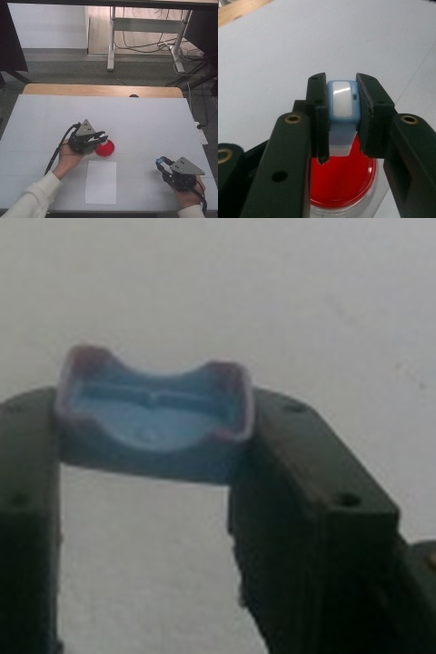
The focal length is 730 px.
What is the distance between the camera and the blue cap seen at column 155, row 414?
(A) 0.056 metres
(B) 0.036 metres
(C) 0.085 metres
C
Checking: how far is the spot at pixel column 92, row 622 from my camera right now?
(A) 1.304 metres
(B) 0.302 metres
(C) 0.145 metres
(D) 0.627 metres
C
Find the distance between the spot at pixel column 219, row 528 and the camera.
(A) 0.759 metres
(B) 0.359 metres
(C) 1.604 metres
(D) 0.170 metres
D
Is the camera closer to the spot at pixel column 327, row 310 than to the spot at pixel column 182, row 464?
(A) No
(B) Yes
A
